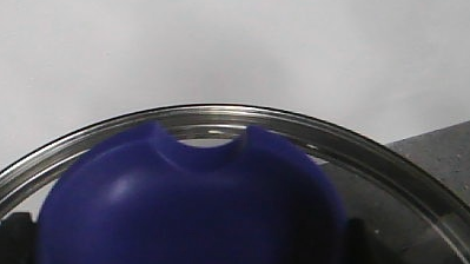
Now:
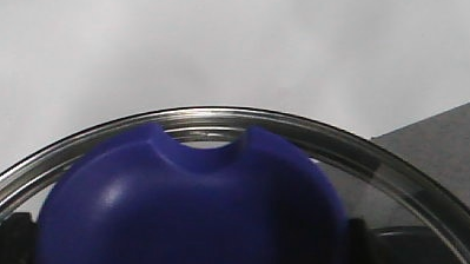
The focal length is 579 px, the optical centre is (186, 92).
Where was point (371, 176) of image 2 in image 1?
moved
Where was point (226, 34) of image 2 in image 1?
out of view
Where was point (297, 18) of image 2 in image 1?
out of view
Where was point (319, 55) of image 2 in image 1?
out of view
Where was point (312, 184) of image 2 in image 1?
on the gripper
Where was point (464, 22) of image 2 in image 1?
out of view
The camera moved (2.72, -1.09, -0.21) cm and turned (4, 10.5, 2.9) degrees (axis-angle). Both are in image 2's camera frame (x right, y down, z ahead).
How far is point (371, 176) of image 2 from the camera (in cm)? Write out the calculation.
Match in image 1: it moved, so can't triangulate
Depth by eye ≈ 18.9 cm
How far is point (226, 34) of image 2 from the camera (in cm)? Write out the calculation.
Match in image 1: out of view, so can't triangulate
Depth by eye ≈ 44.5 cm
